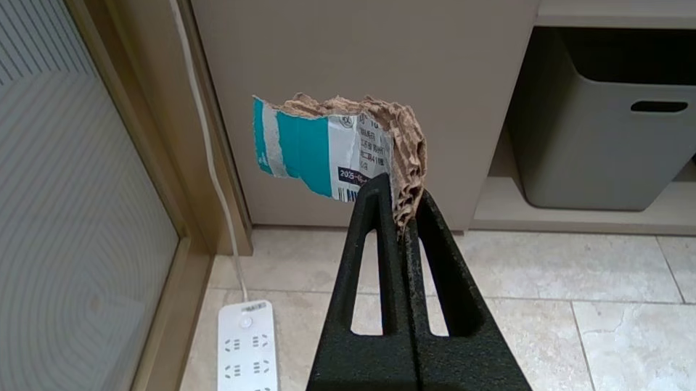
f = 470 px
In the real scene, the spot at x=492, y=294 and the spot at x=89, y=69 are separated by 69.2 cm, point to point.
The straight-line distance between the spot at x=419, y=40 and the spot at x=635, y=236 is 61.8 cm.
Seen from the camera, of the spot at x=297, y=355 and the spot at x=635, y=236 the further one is the spot at x=635, y=236.
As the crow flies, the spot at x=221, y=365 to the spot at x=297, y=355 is 12.0 cm.
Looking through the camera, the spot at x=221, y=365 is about 71.4 cm away.
